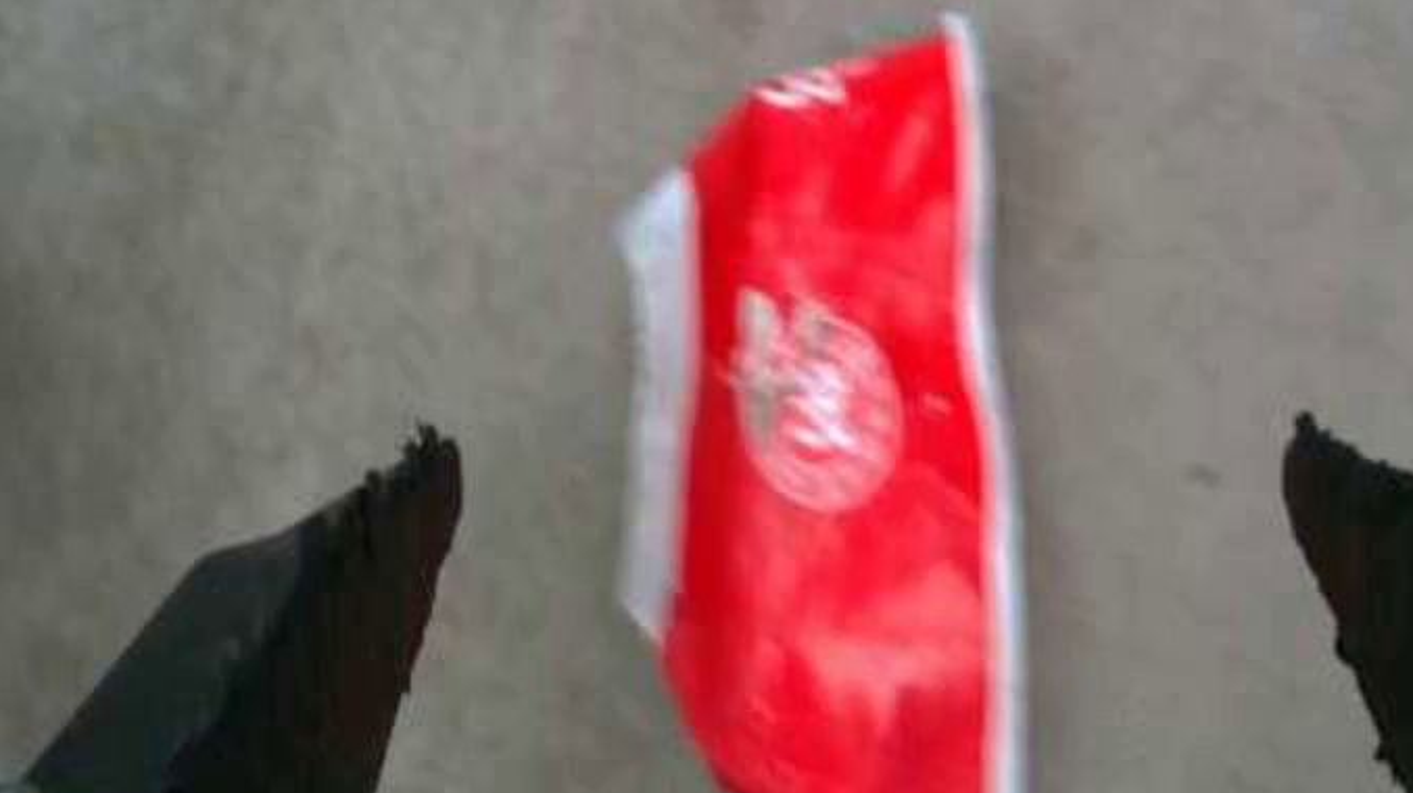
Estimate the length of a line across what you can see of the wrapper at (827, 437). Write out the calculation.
Actual size: about 9.4 cm
Edge pixels: (630, 445), (1010, 431)
Size in the image = sqrt((1010 - 630)^2 + (445 - 431)^2) = 380 px
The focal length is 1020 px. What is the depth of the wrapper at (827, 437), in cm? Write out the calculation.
Distance = focal length * actual size / size in the image = 1020 * 9.4 / 380 = 25.2 cm
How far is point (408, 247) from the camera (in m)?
0.337
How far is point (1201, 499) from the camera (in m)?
0.257
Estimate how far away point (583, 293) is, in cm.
31.5
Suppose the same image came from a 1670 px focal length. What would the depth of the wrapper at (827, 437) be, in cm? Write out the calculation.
Distance = focal length * actual size / size in the image = 1670 * 9.4 / 380 = 41.3 cm
